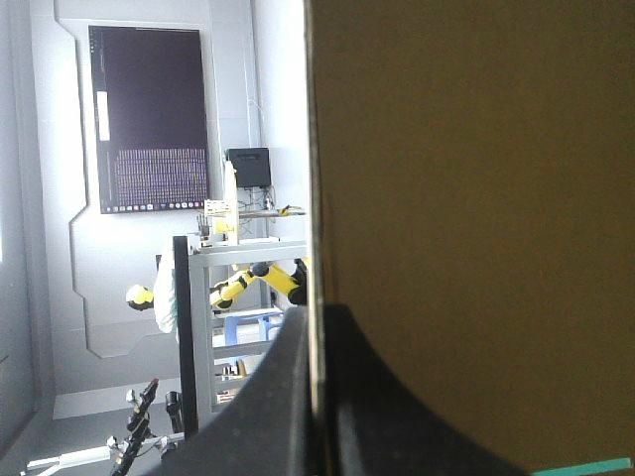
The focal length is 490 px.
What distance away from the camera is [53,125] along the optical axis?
4474mm

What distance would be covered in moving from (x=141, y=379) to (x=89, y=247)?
4.395 ft

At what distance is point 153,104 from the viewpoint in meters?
4.66

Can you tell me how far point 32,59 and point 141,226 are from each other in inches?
69.04

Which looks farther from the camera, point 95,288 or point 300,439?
point 95,288

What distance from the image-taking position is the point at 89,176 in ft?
14.90

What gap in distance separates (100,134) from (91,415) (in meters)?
2.60

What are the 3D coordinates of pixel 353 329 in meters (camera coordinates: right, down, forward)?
(0.008, 0.024, 0.102)

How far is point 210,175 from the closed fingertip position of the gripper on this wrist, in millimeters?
4786

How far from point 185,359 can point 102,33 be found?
12.917 feet

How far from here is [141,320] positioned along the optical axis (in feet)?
15.29

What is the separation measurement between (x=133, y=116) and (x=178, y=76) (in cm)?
56.6

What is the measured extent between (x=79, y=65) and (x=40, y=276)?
1.94m

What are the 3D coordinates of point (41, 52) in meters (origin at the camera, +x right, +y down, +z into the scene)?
(-2.446, -1.451, 4.449)

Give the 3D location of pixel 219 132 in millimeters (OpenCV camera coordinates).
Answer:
(-919, -793, 4791)

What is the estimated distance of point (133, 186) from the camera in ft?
15.12

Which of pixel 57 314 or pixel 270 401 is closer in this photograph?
pixel 270 401

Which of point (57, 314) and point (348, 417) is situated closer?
point (348, 417)

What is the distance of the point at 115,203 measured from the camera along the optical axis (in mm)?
4579

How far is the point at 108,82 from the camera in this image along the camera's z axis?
4572mm

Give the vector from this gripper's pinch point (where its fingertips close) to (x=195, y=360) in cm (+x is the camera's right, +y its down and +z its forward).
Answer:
(-39.5, 46.0, 152.5)

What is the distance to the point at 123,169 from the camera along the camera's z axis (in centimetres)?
458.9

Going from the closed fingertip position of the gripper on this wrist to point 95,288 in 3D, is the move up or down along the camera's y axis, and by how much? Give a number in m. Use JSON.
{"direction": "down", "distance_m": 0.660}

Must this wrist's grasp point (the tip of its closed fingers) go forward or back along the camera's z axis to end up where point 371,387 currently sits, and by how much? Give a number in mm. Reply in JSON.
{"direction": "back", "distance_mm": 39}

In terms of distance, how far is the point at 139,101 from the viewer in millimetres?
4629
